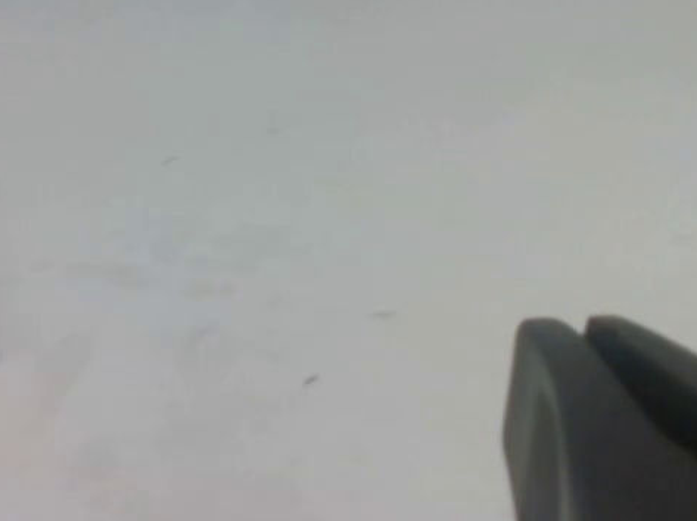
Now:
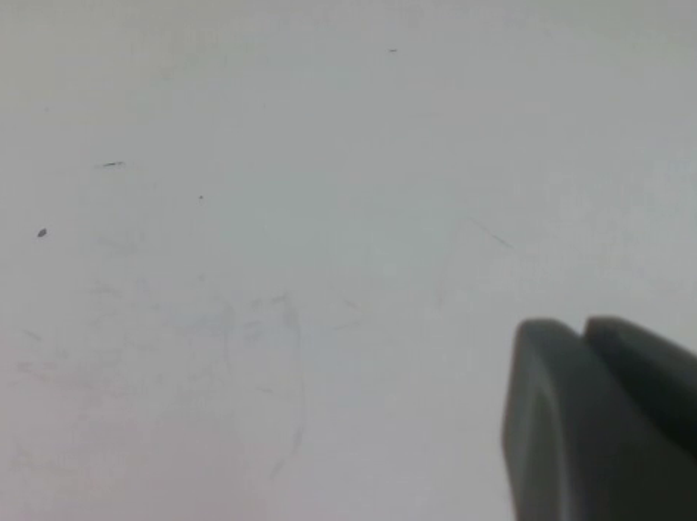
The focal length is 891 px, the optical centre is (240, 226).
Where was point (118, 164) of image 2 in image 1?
[381, 316]
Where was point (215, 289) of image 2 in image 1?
[468, 477]
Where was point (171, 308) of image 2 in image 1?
[425, 488]
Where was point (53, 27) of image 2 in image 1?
[326, 150]
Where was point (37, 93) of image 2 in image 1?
[308, 223]
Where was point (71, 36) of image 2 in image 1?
[342, 163]
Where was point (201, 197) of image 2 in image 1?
[458, 370]
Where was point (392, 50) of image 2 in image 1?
[665, 232]
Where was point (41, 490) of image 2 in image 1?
out of view
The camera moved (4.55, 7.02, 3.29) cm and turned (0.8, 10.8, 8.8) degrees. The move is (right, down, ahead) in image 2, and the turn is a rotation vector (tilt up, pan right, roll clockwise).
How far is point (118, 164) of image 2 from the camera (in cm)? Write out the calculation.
Same point in image 1: (381, 316)
Lens distortion: small
Corrected for the turn = (381, 316) rotated by (-0.8, -10.8, -8.8) degrees = (225, 318)
Shift in y = 318 - 164 = 154 px
Pixels from centre = 318 - 226 = 92 px
Depth = (focal length * move down - pixels from centre * move ahead) / shift = (891 * 7.02 - 92 * 3.29) / 154 = (6254.82 - 302.68) / 154 = 5952.14 / 154 = 38.7 cm
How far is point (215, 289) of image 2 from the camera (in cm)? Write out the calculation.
Same point in image 1: (468, 477)
Lens distortion: small
Corrected for the turn = (468, 477) rotated by (-0.8, -10.8, -8.8) degrees = (332, 458)
Shift in y = 458 - 289 = 169 px
Pixels from centre = 458 - 226 = 232 px
Depth = (focal length * move down - pixels from centre * move ahead) / shift = (891 * 7.02 - 232 * 3.29) / 169 = (6254.82 - 763.28) / 169 = 5491.54 / 169 = 32.5 cm
